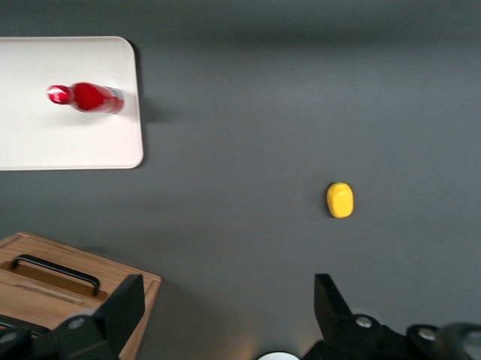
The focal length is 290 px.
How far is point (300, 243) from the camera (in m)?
0.68
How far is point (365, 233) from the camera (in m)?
0.68
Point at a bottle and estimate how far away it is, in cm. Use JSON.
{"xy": [86, 97], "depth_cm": 46.5}
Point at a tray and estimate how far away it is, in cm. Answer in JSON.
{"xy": [46, 135], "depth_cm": 61.3}
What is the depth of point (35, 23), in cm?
56.5
